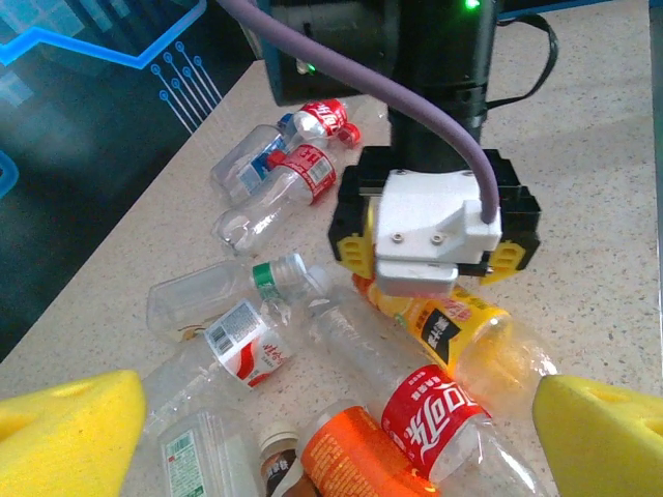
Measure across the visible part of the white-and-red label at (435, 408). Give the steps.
True size: about 5.4 cm
Edges: (399, 446), (458, 386)
Size in the image = sqrt((458 - 399)^2 + (446 - 386)^2) = 84 px
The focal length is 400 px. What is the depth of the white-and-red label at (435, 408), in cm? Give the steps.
Depth = focal length * true size / size in the image = 400 * 5.4 / 84 = 25.7 cm
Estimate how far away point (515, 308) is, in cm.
33.7
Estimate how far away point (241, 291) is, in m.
0.40
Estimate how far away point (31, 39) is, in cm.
53.2
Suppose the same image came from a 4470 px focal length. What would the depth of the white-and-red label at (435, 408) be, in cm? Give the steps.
Depth = focal length * true size / size in the image = 4470 * 5.4 / 84 = 287.4 cm
